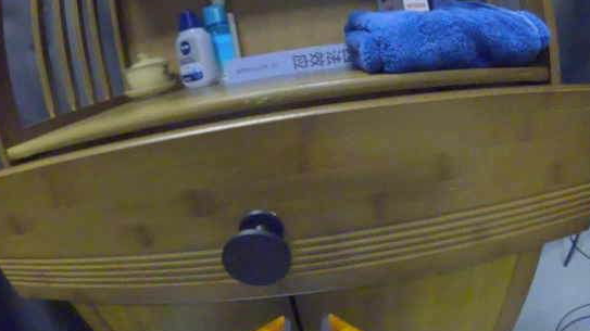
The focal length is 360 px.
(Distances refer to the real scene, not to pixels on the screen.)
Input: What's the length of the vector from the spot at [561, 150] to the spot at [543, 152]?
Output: About 0.018 m.
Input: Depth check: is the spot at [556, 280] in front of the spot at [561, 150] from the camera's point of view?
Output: No.
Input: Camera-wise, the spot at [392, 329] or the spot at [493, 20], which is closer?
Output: The spot at [493, 20].
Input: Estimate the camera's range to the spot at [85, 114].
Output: About 0.452 m.
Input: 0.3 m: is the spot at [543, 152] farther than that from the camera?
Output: No.
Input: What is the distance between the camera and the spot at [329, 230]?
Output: About 0.231 m.
